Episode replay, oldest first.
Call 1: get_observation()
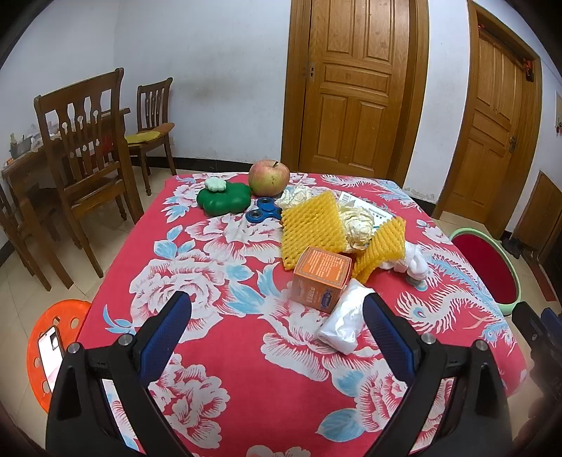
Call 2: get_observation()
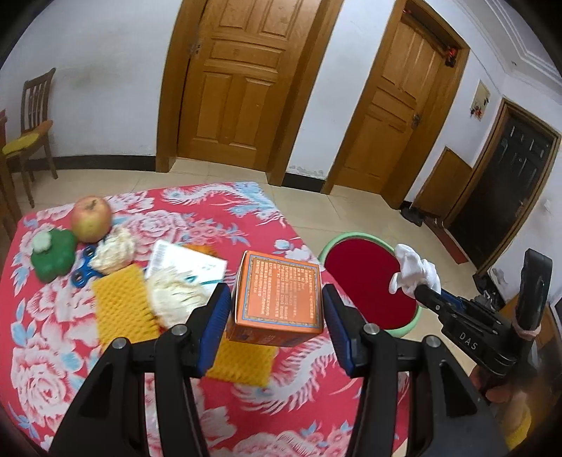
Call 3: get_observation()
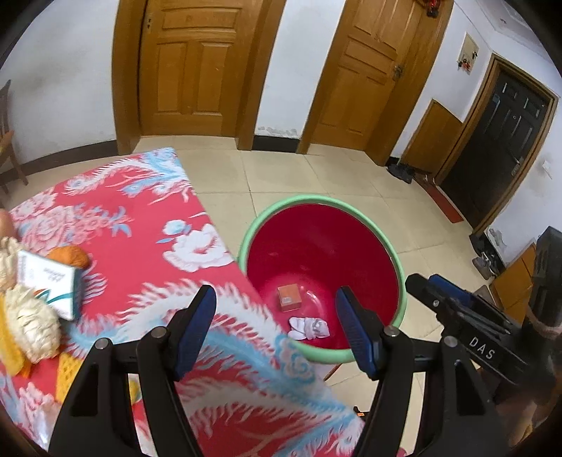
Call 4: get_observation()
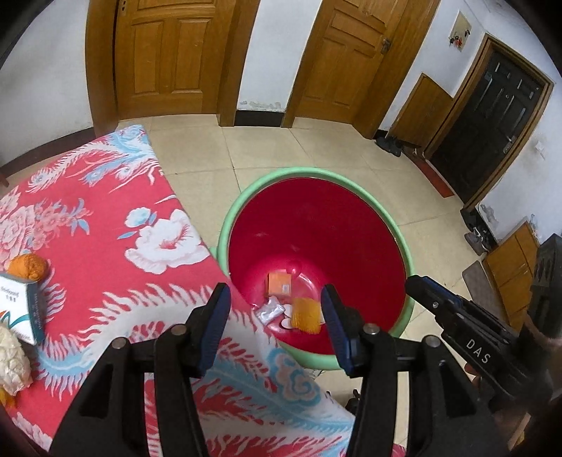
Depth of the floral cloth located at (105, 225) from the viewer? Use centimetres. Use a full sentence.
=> The estimated depth of the floral cloth located at (105, 225) from the camera is 15.3 cm.
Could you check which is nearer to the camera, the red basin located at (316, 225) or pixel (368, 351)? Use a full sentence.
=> From the camera's viewpoint, the closer of the red basin located at (316, 225) and pixel (368, 351) is pixel (368, 351).
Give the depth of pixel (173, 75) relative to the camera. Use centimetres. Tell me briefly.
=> The scene depth at pixel (173, 75) is 103.6 cm.
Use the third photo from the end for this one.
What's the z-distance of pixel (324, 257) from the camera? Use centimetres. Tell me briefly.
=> From the lens, pixel (324, 257) is about 39.9 cm away.
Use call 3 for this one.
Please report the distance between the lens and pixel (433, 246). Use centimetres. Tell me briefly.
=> The depth of pixel (433, 246) is 125.8 cm.
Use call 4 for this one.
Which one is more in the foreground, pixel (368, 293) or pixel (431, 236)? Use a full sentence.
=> Of pixel (431, 236) and pixel (368, 293), the one nearer the lens is pixel (368, 293).
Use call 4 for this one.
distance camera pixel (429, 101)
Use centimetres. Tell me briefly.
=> The range from the camera to pixel (429, 101) is 146.9 cm.
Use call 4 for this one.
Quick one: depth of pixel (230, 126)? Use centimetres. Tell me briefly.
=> The scene depth at pixel (230, 126) is 131.8 cm.
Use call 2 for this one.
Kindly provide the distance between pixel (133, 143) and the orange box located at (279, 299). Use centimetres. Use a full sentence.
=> Taking depth into account, pixel (133, 143) and the orange box located at (279, 299) are 165.0 cm apart.
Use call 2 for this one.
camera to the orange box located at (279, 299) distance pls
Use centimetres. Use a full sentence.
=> The range from the camera to the orange box located at (279, 299) is 10.9 cm.
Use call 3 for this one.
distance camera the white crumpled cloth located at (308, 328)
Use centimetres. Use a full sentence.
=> The depth of the white crumpled cloth located at (308, 328) is 42.2 cm.
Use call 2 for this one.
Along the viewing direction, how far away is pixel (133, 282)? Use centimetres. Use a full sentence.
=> Seen from the camera, pixel (133, 282) lies at a depth of 16.6 cm.
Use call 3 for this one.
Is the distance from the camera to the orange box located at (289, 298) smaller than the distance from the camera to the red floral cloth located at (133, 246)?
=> No.
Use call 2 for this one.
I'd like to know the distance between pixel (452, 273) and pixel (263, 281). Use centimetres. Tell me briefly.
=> The straight-line distance between pixel (452, 273) and pixel (263, 281) is 214.6 cm.
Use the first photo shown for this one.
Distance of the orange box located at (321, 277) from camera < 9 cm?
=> No.
